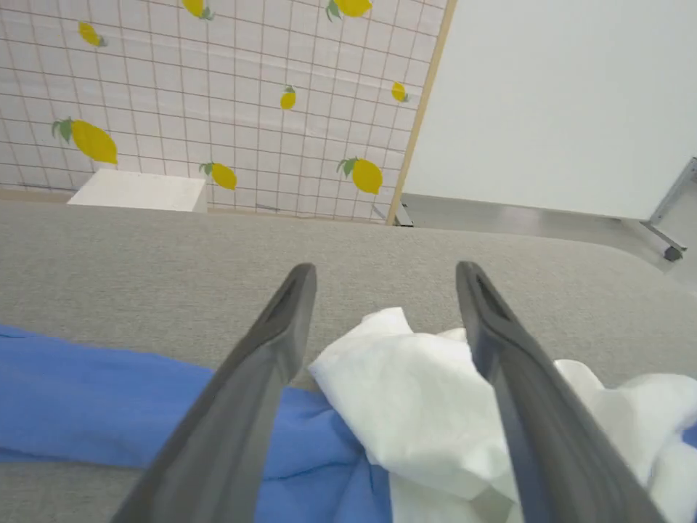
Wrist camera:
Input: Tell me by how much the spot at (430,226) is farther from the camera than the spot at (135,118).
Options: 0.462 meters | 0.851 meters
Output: 0.462 meters
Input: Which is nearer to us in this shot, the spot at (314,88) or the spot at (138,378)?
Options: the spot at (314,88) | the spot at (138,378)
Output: the spot at (138,378)
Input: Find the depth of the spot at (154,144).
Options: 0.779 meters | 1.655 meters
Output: 0.779 meters
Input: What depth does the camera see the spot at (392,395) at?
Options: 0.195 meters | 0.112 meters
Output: 0.195 meters
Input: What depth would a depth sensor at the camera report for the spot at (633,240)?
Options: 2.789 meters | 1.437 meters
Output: 1.437 meters
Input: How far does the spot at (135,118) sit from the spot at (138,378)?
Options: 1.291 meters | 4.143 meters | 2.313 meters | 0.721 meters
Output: 0.721 meters
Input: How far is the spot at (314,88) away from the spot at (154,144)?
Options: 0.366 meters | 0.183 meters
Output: 0.366 meters
